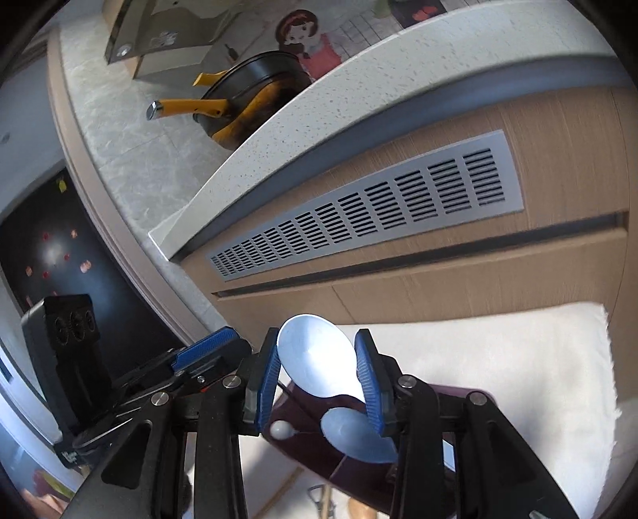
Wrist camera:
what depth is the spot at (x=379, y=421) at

Close to 6.7 cm.

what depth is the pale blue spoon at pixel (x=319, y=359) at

Close to 11.3 cm.

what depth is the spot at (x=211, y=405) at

Close to 6.4 cm.

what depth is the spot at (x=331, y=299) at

Close to 40.8 cm.

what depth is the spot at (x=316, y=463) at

Close to 14.8 cm.

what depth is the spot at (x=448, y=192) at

Close to 20.5 cm.

